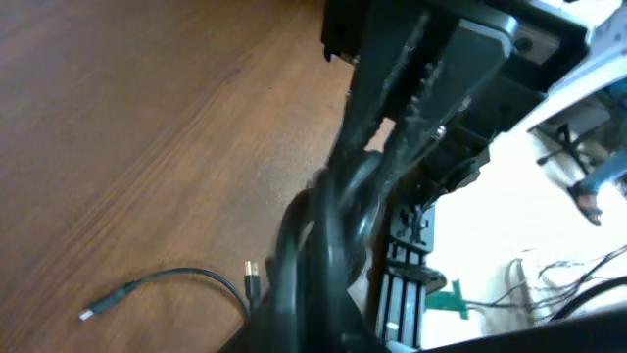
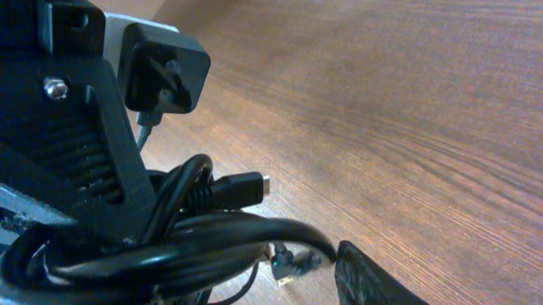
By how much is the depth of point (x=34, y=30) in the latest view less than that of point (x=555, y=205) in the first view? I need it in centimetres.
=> 196.0
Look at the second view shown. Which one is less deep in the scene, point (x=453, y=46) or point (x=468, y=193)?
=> point (x=468, y=193)
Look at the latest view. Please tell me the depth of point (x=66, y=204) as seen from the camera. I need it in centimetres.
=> 7.4
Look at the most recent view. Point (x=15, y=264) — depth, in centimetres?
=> 7.1
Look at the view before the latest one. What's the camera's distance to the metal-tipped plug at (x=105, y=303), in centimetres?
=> 32.1
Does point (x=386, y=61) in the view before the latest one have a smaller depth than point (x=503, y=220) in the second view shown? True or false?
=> true
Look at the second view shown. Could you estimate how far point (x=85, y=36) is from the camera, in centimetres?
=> 10.3
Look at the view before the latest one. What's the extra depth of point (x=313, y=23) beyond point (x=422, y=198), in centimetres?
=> 28.0
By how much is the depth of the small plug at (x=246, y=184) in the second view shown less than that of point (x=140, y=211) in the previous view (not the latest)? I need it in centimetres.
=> 25.8
